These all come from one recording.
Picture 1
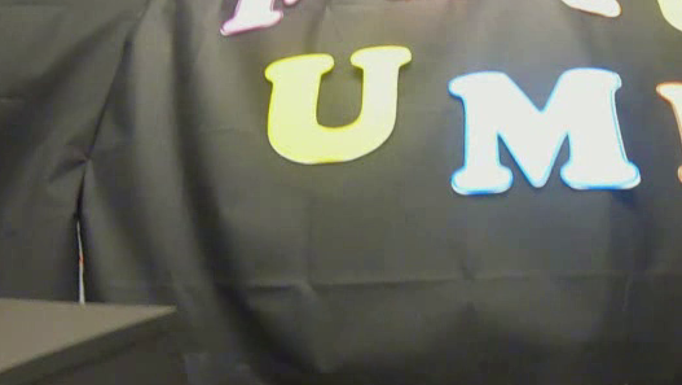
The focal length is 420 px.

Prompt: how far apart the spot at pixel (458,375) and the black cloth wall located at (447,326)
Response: 110 mm

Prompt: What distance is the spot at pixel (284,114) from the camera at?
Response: 946 mm

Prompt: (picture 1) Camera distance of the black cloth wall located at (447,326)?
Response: 707 mm

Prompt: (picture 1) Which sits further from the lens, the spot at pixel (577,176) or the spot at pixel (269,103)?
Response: The spot at pixel (269,103)

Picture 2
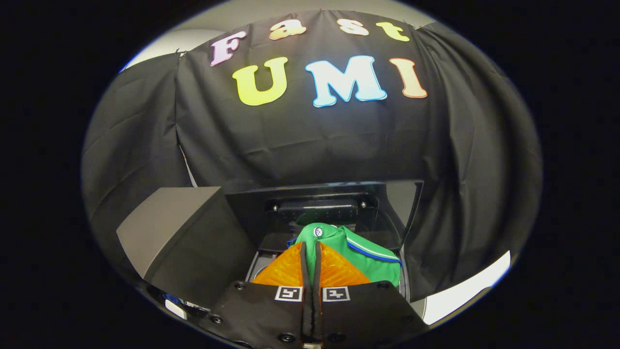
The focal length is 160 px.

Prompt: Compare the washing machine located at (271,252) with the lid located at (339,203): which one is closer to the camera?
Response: The lid

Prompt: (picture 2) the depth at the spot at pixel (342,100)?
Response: 647 mm

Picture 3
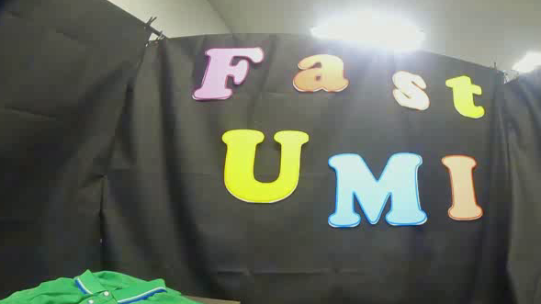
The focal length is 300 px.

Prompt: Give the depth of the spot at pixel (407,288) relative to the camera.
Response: 866 mm

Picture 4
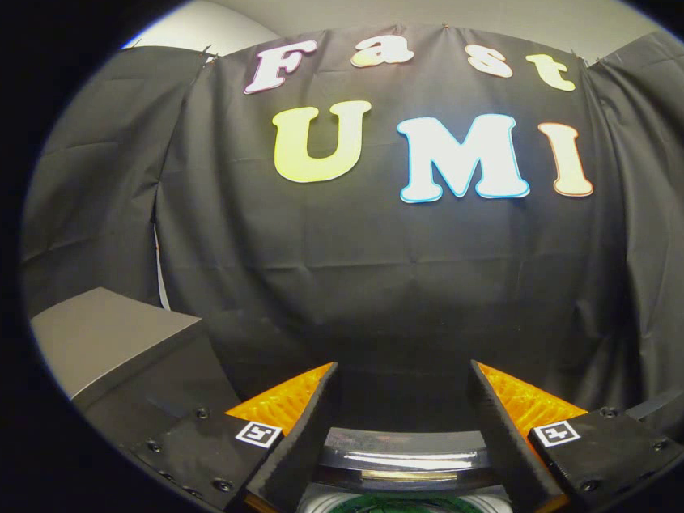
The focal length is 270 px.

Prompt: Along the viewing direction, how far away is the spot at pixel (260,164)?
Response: 793 mm

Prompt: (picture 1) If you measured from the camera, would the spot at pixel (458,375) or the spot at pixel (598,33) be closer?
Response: The spot at pixel (458,375)

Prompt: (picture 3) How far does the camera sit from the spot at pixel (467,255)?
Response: 886 mm

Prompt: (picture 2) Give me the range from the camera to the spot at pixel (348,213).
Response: 260 mm

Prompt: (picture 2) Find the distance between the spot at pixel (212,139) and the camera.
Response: 778 mm

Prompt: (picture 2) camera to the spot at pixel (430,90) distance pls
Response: 540 mm

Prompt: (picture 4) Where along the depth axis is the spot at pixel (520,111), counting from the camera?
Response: 570 mm

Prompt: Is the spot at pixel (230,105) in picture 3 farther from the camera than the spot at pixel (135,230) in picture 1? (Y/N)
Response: Y

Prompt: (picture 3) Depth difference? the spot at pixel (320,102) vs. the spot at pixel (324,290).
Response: 309 mm

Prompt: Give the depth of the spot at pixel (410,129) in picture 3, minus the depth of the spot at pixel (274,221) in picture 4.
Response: 318 mm

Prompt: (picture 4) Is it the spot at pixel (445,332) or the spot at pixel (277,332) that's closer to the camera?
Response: The spot at pixel (445,332)

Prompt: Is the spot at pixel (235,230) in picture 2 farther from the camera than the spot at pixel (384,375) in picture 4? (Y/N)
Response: N

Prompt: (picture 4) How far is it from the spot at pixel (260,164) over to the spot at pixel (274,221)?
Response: 226 mm

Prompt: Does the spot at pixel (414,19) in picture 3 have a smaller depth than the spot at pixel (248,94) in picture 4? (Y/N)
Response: N

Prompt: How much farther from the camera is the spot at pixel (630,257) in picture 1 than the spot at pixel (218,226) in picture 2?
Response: 361 mm

